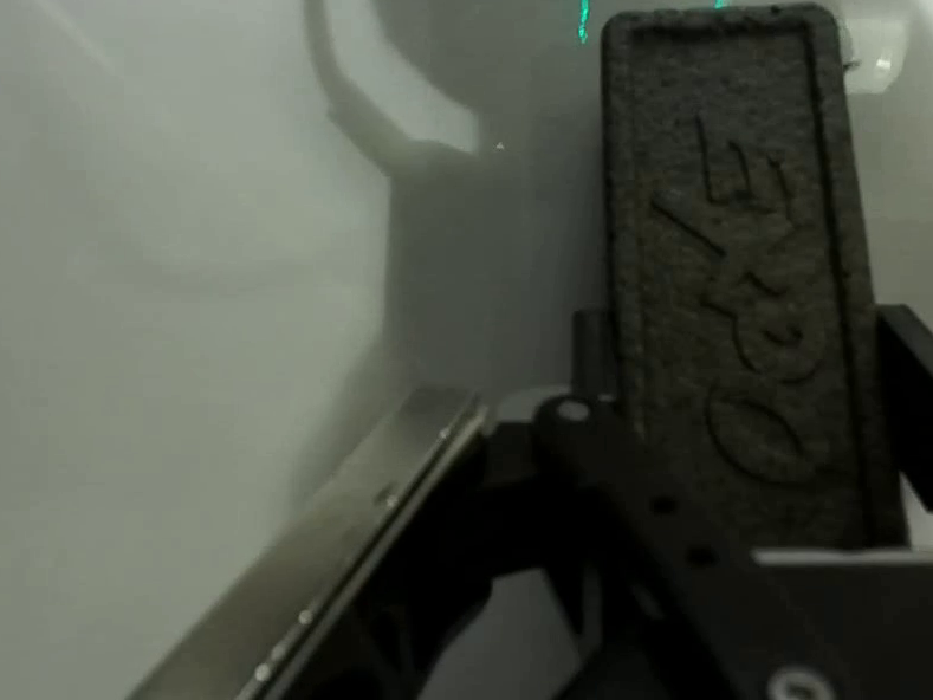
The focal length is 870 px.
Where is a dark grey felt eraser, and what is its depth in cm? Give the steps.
Pixel: (738, 227)
Opposite edges: (608, 298), (868, 263)
Span in the image = sqrt((868 - 608)**2 + (298 - 263)**2) = 262 px
True span ~ 4.8 cm
Depth = focal length * true span / span in the image = 870 * 4.8 / 262 = 15.9 cm
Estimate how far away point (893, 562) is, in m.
0.096
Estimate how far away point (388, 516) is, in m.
0.098
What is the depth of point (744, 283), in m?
0.162
